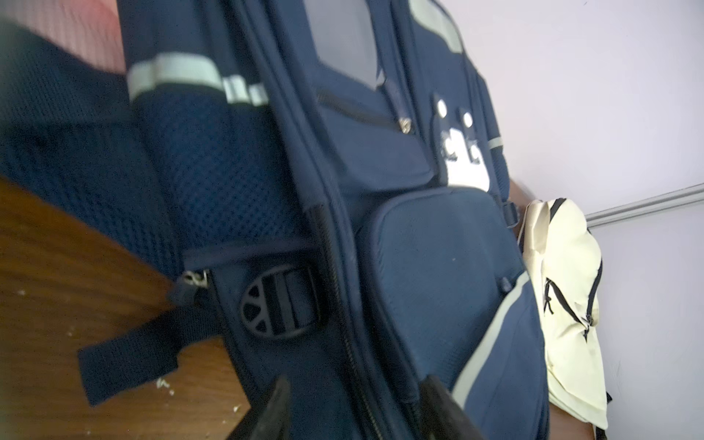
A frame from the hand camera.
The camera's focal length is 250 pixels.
Specify the displacement of the fingertips to the zipper track @ (348, 109), resolved along the gripper's left-right, up-down and forward-back axes. -> 0.0 inches to the left, 3.2 inches up, 3.5 inches forward.
If I wanted my jaws lined up with the navy backpack @ (294, 167), how far would I slide sideways? -> 1.0 inches to the left.
how far from the grey strip @ (482, 347) are the gripper tips right now -> 4.1 inches.
Along the approach axis, how far is the navy backpack @ (294, 167) ahead of the jaws? -> 1.7 inches.
